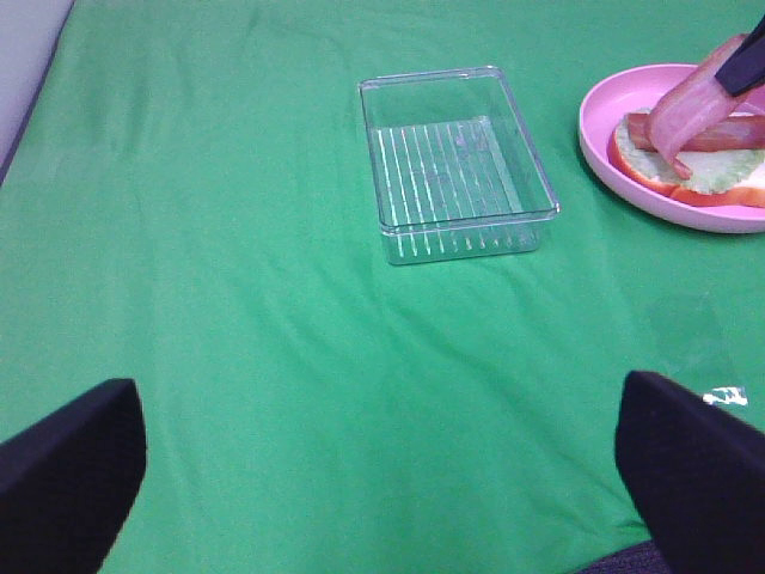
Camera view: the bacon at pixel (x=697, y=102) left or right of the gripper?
For the bacon at pixel (x=697, y=102), it's right.
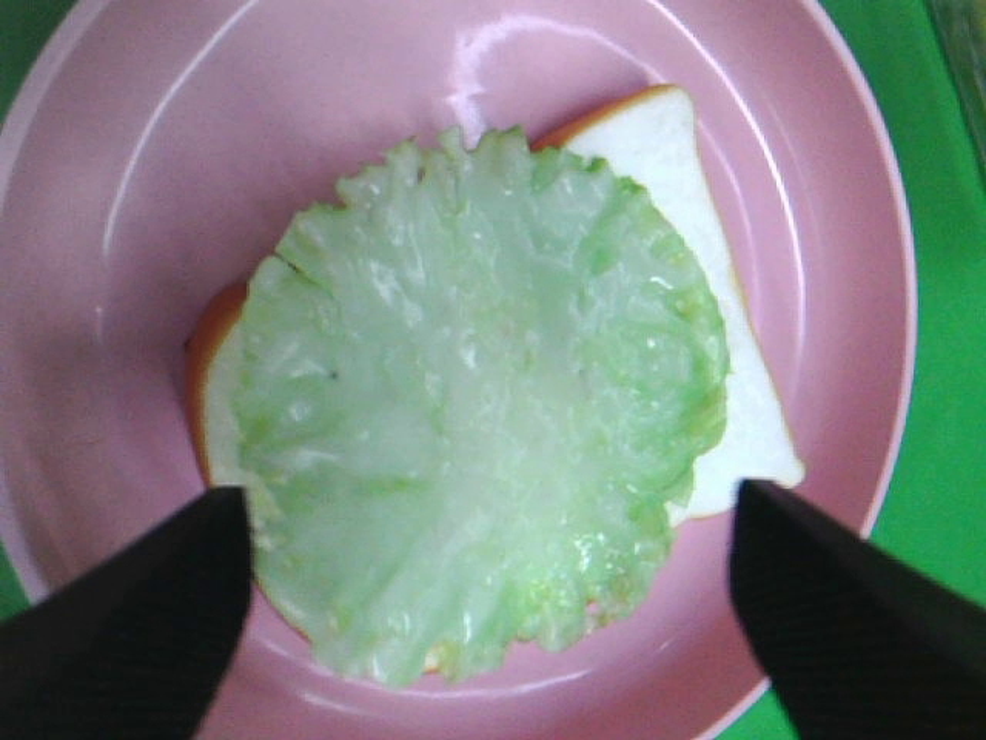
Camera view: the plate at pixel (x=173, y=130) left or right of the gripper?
For the plate at pixel (x=173, y=130), it's left.
